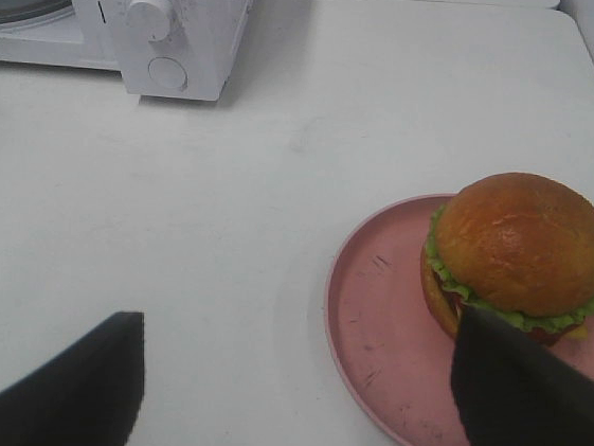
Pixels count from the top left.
> How far away does the spot at pixel (112, 303) sit from the point where this was shot? A rough figure will do. Use a full sentence.
The camera sees the spot at pixel (112, 303) at a depth of 40 centimetres.
> please estimate depth for the spot at pixel (211, 279)
A rough figure will do. Use a full sentence.
In this image, the depth of the spot at pixel (211, 279) is roughly 41 centimetres.
> Please give distance of the spot at pixel (578, 380) from the spot at pixel (528, 56). A rough figure will do. Use a full sentence.
The straight-line distance between the spot at pixel (578, 380) and the spot at pixel (528, 56) is 59 centimetres.
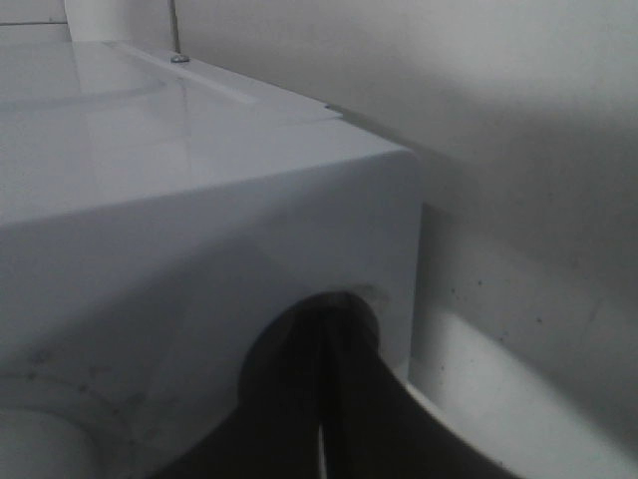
> How far away does the spot at pixel (404, 260) sit from the point where this was shot? A rough figure will do. Use a full sentence.
The camera sees the spot at pixel (404, 260) at a depth of 11 centimetres.
> please estimate depth for the spot at pixel (602, 383)
A rough figure will do. Use a full sentence.
In this image, the depth of the spot at pixel (602, 383) is roughly 10 centimetres.
> Please give distance of the spot at pixel (458, 174) from the spot at pixel (364, 68). A rough figure will do. Use a full sentence.
The straight-line distance between the spot at pixel (458, 174) and the spot at pixel (364, 68) is 5 centimetres.
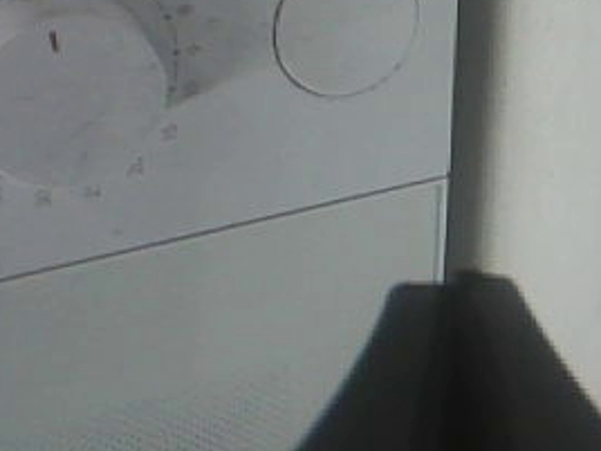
> How far away does the spot at pixel (144, 380) sit from the point where this was shot? A rough figure will do. Use a full sentence.
The camera sees the spot at pixel (144, 380) at a depth of 28 centimetres.
> please estimate depth for the spot at pixel (496, 167)
A rough figure will do. Use a full sentence.
In this image, the depth of the spot at pixel (496, 167) is roughly 29 centimetres.
> Please give distance of the spot at pixel (144, 380) from the spot at pixel (496, 167). A rough figure will do. Use a full sentence.
The straight-line distance between the spot at pixel (144, 380) and the spot at pixel (496, 167) is 10 centimetres.
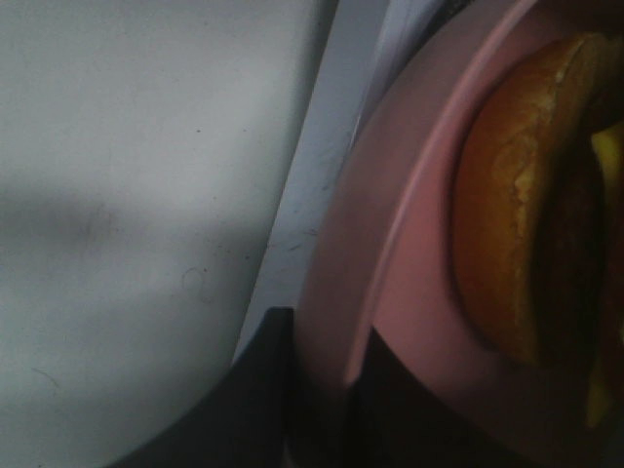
> How far away does the spot at pixel (263, 372) sit from the point where this was shot? A rough figure will do. Use a full sentence.
The camera sees the spot at pixel (263, 372) at a depth of 8 centimetres.
> please estimate depth for the spot at pixel (283, 144)
A rough figure will do. Use a full sentence.
In this image, the depth of the spot at pixel (283, 144) is roughly 20 centimetres.
> Please give distance of the spot at pixel (271, 101) from the spot at pixel (233, 165). A rough figure will do. Use a full sentence.
The straight-line distance between the spot at pixel (271, 101) and the spot at pixel (233, 165) is 3 centimetres.
